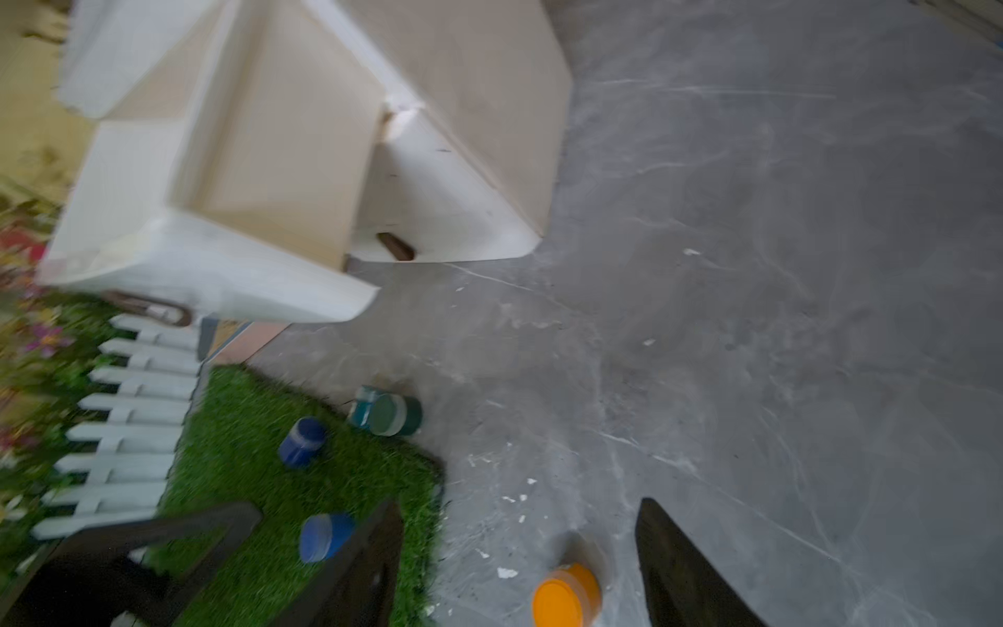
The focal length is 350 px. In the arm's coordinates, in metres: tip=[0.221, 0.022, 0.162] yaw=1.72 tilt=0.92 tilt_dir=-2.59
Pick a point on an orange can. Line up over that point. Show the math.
Orange can: at (569, 595)
Spot straight below the gripper: (628, 480)
Error right in the image ≈ -0.034 m
Error up in the image ≈ -0.057 m
Image right, in the arm's axes = (cos(yaw), sin(yaw)) = (cos(1.72), sin(1.72)) = (-0.149, 0.989)
Image up, in the arm's axes = (-sin(yaw), cos(yaw)) = (-0.989, -0.149)
Move = error right × image right + error up × image up = -0.034 × (-0.149, 0.989) + (-0.057) × (-0.989, -0.149) = (0.061, -0.025) m
Target = tip + move = (0.221, 0.022) + (0.061, -0.025) = (0.282, -0.003) m
Distance to move = √(0.061² + (-0.025)²) = 0.066 m
Lined up before the move (within 0.02 m)? 0.066 ≥ 0.02, so no
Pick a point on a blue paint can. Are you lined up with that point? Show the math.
Blue paint can: at (301, 445)
Spot straight below the gripper: (628, 480)
Error right in the image ≈ -0.312 m
Error up in the image ≈ 0.022 m
Image right, in the arm's axes = (cos(yaw), sin(yaw)) = (cos(1.72), sin(1.72)) = (-0.149, 0.989)
Image up, in the arm's axes = (-sin(yaw), cos(yaw)) = (-0.989, -0.149)
Move = error right × image right + error up × image up = -0.312 × (-0.149, 0.989) + 0.022 × (-0.989, -0.149) = (0.025, -0.312) m
Target = tip + move = (0.221, 0.022) + (0.025, -0.312) = (0.246, -0.290) m
Distance to move = √(0.025² + (-0.312)²) = 0.313 m
Lined up (within 0.02 m)? 0.313 ≥ 0.02, so no
